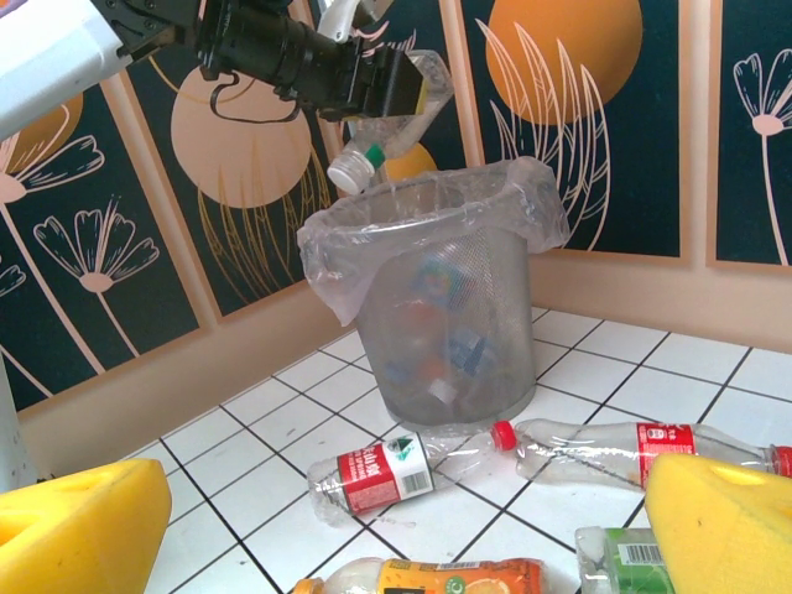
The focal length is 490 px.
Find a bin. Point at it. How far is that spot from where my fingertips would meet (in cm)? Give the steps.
Where the fingertips would meet: pixel (406, 482), depth ≈ 9.3 cm
Bin: pixel (418, 259), depth ≈ 48.5 cm
Ahead = object depth − fingertip depth = 48.5 − 9.3 = 39.2 cm
Right of the fingertips ≈ 2.1 cm
Down from the fingertips ≈ -7.7 cm
Total distance = √(ahead² + right² + down²) = √(39.2² + 2.1² + (-7.7)²) = 40.0 cm
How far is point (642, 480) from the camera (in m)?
0.444
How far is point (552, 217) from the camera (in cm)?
51.5
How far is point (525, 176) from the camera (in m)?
0.513
